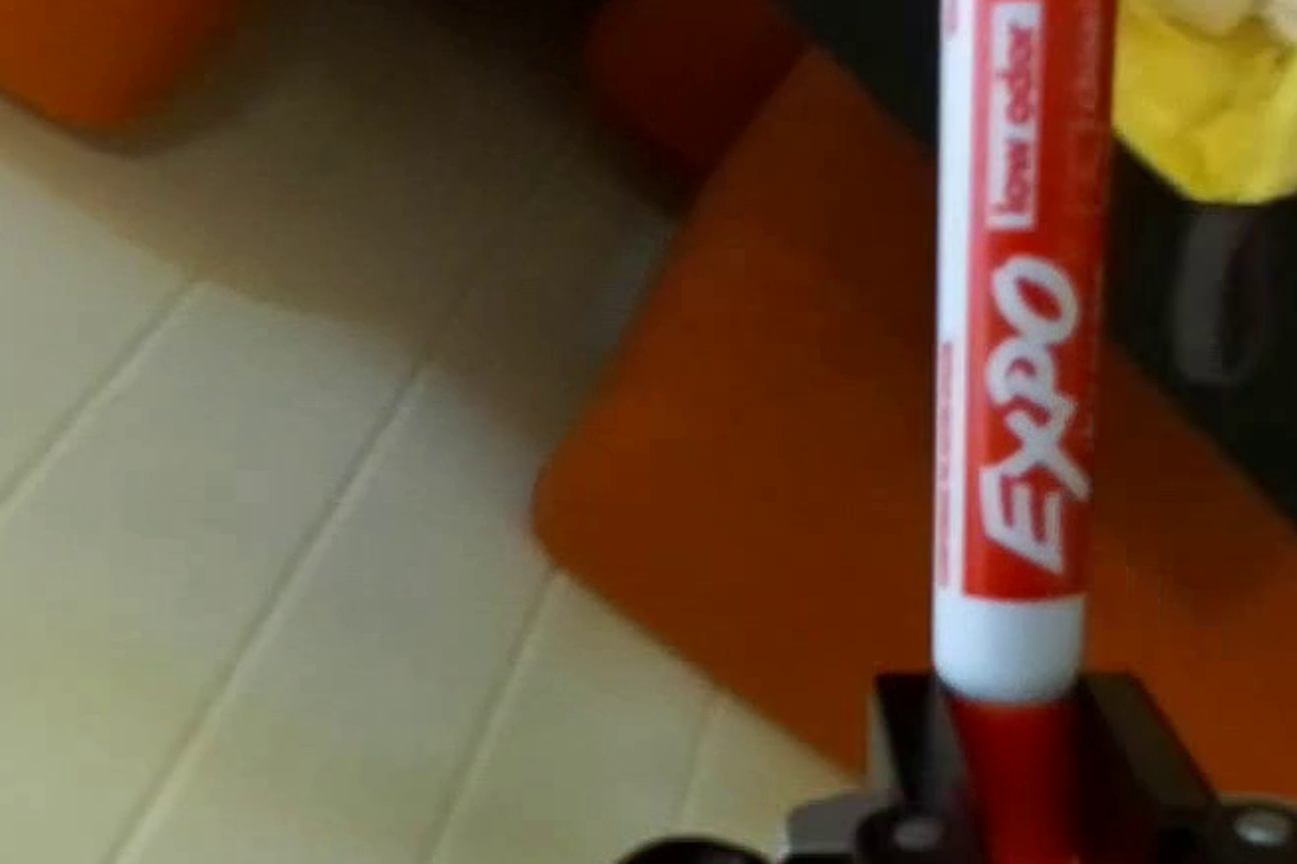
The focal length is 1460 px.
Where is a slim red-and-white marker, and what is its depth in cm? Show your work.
Pixel: (1023, 485)
Endpoints: (938, 381), (1093, 383)
Apparent span = sqrt((1093 - 938)**2 + (383 - 381)**2) = 155 px
True span ~ 1.6 cm
Distance = focal length * true span / apparent span = 1460 * 1.6 / 155 = 15.1 cm
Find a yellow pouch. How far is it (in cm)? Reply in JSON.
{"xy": [1234, 108], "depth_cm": 29.7}
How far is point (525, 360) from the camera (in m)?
0.596
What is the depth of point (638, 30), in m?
0.672
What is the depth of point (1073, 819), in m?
0.168
